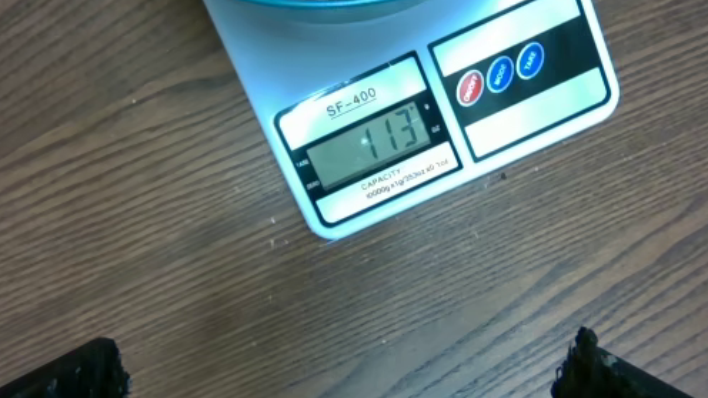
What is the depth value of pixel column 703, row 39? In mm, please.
221 millimeters
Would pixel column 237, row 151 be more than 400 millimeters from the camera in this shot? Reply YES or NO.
NO
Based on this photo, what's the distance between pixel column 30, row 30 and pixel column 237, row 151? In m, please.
0.115 meters
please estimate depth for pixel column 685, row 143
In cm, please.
22.3 centimeters
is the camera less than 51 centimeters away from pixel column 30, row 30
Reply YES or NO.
YES
